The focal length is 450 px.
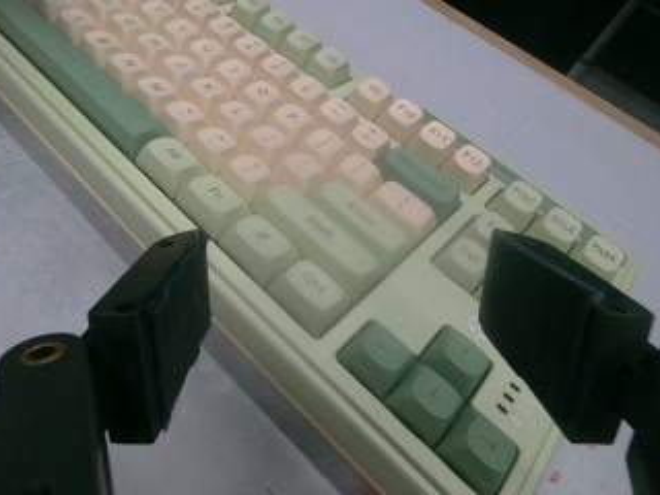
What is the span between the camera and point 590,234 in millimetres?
201

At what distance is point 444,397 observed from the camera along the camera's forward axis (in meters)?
0.130

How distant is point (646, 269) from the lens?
0.259m

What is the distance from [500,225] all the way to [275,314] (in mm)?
98

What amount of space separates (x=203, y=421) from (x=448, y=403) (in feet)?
0.238

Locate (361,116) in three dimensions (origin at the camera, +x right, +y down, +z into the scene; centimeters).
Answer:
(1.5, -6.1, 20.8)

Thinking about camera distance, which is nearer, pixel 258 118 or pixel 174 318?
pixel 174 318

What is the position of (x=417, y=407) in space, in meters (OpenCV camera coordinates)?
(0.024, 0.045, 0.127)

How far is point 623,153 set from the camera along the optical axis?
346mm

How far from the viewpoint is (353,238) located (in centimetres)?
16.3

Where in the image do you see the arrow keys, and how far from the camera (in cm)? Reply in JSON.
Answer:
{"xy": [430, 397], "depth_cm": 12.9}

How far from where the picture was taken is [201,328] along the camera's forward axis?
9.3 centimetres

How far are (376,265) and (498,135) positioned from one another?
197 millimetres

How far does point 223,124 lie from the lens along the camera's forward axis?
0.181 metres

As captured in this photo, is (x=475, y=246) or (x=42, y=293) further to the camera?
(x=475, y=246)

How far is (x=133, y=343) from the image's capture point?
65 mm

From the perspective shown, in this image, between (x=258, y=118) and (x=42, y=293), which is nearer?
(x=42, y=293)

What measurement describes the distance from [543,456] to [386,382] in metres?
0.053
